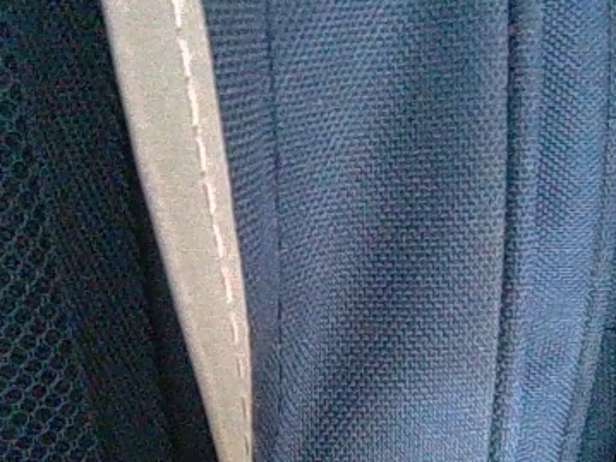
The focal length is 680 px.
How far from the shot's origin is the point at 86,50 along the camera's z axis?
0.288 ft

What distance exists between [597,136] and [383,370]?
0.058 m

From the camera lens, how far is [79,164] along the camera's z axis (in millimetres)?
88

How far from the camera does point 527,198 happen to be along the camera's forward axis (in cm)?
11.7

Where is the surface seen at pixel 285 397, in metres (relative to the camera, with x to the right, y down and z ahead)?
(-0.004, 0.026, 0.103)

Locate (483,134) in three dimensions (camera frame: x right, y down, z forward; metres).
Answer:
(0.027, -0.015, 0.111)

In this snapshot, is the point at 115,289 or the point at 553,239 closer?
the point at 115,289

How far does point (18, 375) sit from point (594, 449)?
11.7 centimetres

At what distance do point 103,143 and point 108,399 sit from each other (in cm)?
3.6

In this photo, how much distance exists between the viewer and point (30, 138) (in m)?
0.087

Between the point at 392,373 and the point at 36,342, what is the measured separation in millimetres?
56

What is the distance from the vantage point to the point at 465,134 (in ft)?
0.364

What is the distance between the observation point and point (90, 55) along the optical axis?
8.8 cm

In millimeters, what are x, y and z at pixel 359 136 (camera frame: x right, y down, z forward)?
(8, -15, 109)

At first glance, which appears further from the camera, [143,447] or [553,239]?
[553,239]

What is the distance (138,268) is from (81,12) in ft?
0.113

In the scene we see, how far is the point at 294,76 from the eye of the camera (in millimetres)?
102

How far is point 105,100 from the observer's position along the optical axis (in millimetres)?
89

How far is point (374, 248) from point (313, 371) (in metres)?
0.022

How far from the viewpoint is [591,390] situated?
138 millimetres
